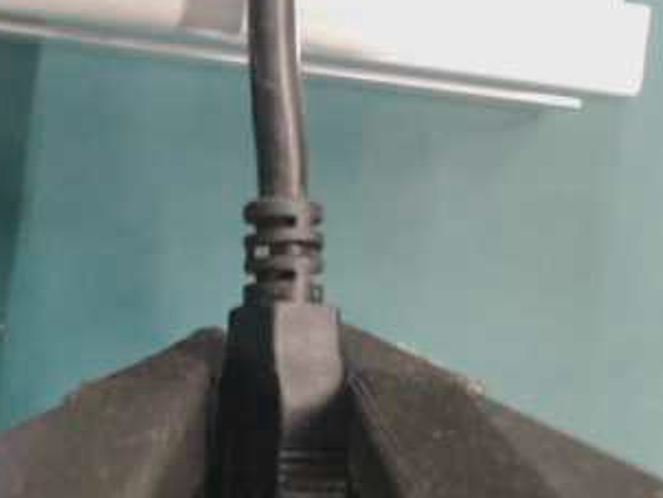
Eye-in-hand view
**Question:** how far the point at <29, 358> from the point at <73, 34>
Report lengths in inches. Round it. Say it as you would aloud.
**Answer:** Two inches

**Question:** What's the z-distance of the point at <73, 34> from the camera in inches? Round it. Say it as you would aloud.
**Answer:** Six inches

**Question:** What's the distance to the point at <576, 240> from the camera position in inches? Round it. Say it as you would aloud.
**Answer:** Eight inches

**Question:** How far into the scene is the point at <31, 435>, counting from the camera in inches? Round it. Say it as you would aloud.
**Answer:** Four inches

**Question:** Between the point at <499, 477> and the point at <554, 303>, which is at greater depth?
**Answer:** The point at <554, 303>

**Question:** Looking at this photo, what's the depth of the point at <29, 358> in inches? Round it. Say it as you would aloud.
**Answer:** Seven inches

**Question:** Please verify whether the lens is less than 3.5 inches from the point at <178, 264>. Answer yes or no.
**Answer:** No

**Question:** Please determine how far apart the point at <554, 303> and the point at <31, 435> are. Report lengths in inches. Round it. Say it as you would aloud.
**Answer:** Four inches

